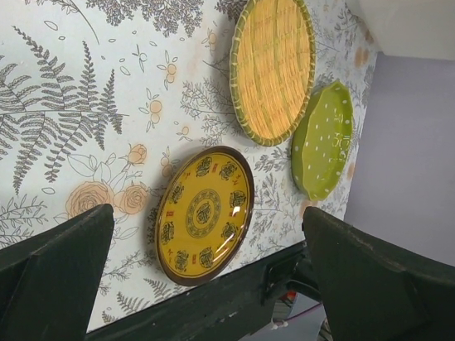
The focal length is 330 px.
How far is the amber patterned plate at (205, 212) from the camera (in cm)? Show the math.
Real size ≈ 14.7 cm
Opposite edges: (172, 279), (236, 151)
Apparent size = √((236 - 172)² + (279 - 151)²) = 143 px
Distance = focal length · real size / apparent size = 330 · 14.7 / 143 = 33.9 cm
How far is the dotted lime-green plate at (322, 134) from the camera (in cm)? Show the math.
Real size ≈ 18.2 cm
Opposite edges: (306, 192), (340, 83)
Apparent size = √((340 - 306)² + (192 - 83)²) = 114 px
Distance = focal length · real size / apparent size = 330 · 18.2 / 114 = 52.7 cm
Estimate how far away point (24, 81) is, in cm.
19.9
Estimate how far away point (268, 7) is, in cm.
34.3
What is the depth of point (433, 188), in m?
0.674
